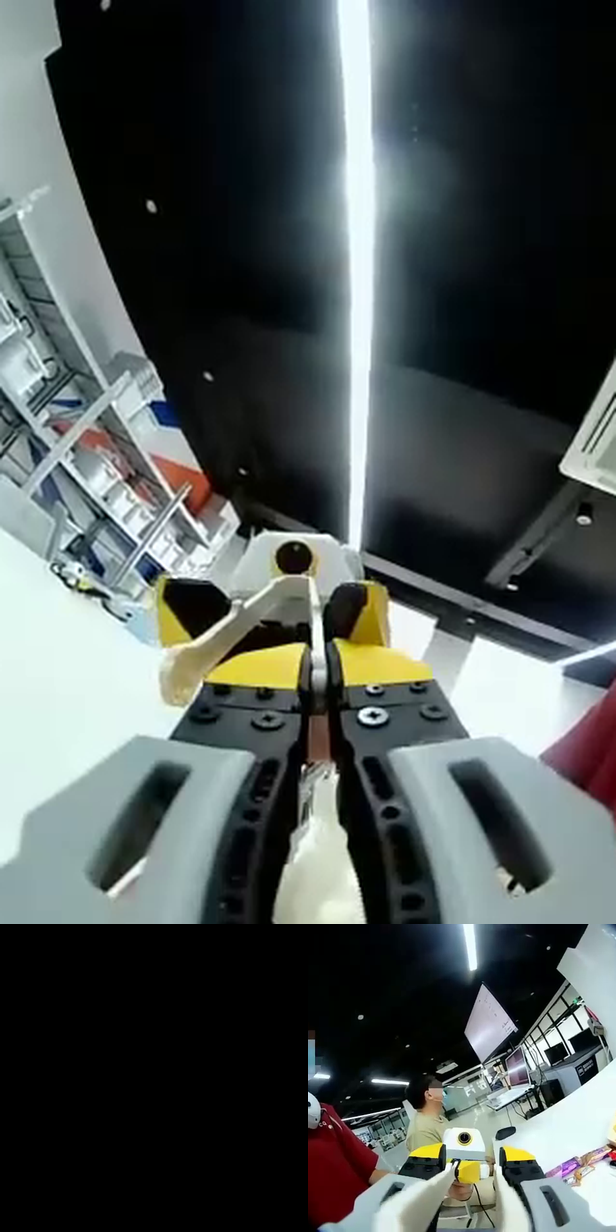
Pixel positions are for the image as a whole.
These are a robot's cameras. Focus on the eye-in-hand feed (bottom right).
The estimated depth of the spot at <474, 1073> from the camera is 4.56 metres.
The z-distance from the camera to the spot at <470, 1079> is 4.57 metres.
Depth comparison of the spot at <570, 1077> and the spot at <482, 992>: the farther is the spot at <570, 1077>.
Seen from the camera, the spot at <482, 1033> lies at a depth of 0.92 metres.
